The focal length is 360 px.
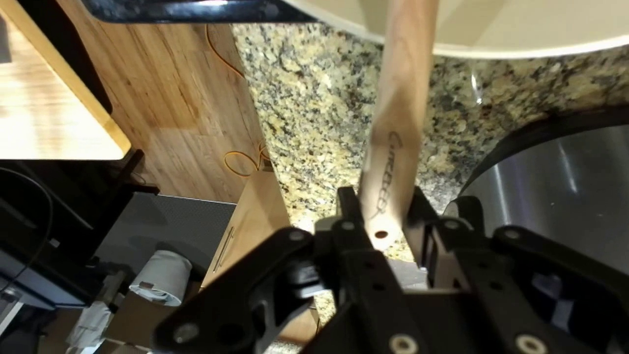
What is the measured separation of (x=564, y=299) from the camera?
10.4cm

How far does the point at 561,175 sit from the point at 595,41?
135mm

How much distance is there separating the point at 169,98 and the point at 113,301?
3169 millimetres

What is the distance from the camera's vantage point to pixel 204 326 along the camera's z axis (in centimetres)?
8.2

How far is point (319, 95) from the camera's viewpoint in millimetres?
330

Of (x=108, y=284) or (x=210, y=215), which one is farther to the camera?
(x=108, y=284)

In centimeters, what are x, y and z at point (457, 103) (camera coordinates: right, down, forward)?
(11.8, -6.3, 30.4)

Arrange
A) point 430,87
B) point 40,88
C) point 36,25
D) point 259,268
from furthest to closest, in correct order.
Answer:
point 40,88, point 36,25, point 430,87, point 259,268

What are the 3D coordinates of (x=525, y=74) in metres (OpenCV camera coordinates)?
(0.156, -0.077, 0.271)

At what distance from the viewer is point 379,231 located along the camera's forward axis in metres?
0.151

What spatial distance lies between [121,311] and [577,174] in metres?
3.870

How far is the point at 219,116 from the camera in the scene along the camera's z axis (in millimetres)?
1674

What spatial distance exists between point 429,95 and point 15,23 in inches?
13.96

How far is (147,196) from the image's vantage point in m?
2.450

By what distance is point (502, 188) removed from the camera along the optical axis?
27.0 centimetres

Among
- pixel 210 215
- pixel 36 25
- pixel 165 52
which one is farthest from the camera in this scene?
pixel 210 215

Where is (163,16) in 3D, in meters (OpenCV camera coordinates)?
(-0.098, -0.103, 0.231)

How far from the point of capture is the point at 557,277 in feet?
0.343

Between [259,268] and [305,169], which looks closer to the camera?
[259,268]

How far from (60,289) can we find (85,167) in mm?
655

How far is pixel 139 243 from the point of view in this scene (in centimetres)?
316.7

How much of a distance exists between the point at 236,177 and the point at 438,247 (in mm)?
1969

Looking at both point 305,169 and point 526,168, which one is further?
point 305,169
